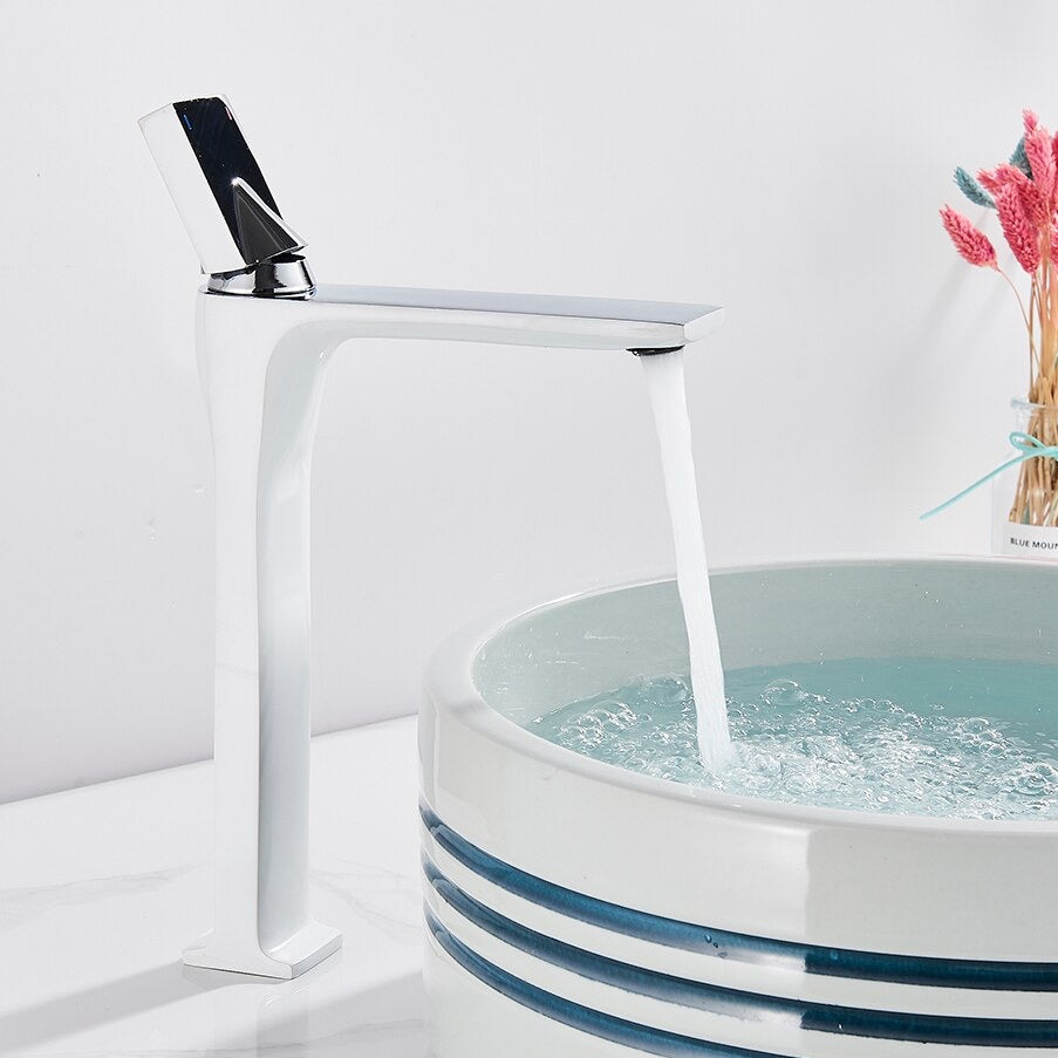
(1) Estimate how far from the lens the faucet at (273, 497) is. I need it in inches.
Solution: about 30.9 inches
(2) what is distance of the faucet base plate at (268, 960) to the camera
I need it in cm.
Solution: about 81.5 centimeters
